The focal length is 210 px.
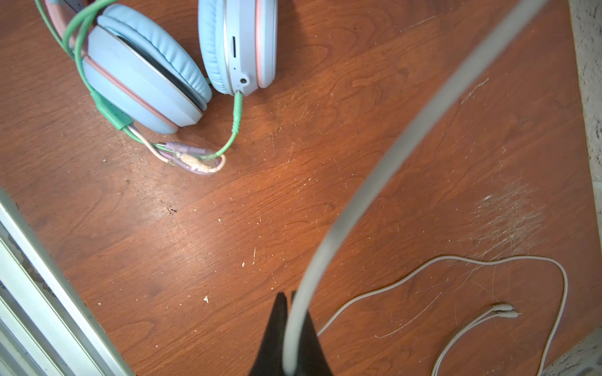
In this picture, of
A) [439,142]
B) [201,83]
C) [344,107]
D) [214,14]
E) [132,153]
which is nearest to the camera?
[214,14]

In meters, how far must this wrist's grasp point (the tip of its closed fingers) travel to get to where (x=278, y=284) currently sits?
0.179

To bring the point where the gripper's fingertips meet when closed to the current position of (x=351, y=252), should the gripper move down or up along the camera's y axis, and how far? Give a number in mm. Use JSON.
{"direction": "down", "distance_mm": 34}

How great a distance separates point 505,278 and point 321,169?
35.0 centimetres

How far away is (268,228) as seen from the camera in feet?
0.818

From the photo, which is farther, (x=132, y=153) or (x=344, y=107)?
(x=344, y=107)

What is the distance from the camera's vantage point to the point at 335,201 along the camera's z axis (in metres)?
0.262

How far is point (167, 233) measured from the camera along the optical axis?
0.751 feet

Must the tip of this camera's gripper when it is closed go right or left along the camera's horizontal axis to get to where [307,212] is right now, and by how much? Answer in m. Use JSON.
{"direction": "right", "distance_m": 0.024}

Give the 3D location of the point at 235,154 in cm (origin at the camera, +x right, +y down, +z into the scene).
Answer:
(-5.8, -3.0, 23.2)

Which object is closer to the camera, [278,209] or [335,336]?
[278,209]

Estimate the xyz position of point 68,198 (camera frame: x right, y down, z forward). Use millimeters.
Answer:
(-216, 14, 207)

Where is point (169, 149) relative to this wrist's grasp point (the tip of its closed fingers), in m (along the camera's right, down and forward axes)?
(-0.096, -0.076, 0.078)

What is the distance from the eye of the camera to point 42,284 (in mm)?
212

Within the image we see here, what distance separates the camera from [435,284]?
12.11 inches

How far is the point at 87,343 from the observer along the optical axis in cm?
22.7

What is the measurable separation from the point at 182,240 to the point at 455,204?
1.178 feet

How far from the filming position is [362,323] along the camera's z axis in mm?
291

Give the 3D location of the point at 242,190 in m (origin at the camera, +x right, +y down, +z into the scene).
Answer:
(-0.052, 0.007, 0.238)

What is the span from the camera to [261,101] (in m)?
0.231

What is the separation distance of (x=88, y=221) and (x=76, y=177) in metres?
0.043

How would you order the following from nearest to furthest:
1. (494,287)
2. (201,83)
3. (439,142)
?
1. (201,83)
2. (439,142)
3. (494,287)

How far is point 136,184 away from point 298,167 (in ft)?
0.562

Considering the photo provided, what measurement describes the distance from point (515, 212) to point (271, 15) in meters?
0.424

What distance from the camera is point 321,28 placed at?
0.766ft

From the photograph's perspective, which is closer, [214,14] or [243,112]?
[214,14]

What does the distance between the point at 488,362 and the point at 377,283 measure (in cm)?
26.3
